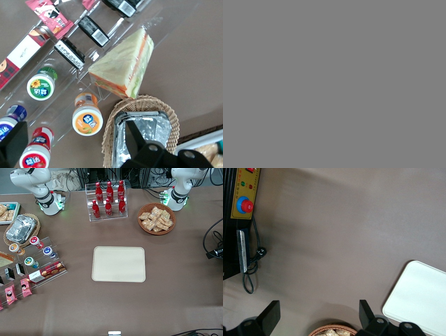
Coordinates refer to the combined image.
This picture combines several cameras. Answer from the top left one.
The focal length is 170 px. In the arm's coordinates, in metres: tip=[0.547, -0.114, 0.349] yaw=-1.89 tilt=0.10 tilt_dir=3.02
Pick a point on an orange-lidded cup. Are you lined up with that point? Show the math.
Orange-lidded cup: pixel (87, 119)
Where the gripper would land: (82, 67)
Gap right in the picture: about 0.008 m
Gap up in the picture: about -0.073 m
Picture right, in the arm's axes = (cos(yaw), sin(yaw)) = (cos(-1.89), sin(-1.89)) = (-0.314, -0.949)
Picture up, in the arm's axes = (-sin(yaw), cos(yaw)) = (0.949, -0.314)
Move = gap right * picture right + gap up * picture up = 0.008 * (-0.314, -0.949) + (-0.073) * (0.949, -0.314) = (-0.072, 0.015) m
Target = tip + move = (0.547, -0.114) + (-0.072, 0.015) = (0.475, -0.099) m
Length of the move = sqrt((-0.072)^2 + 0.015^2) = 0.074 m
Lined up (within 0.02 m)? 0.074 >= 0.02, so no
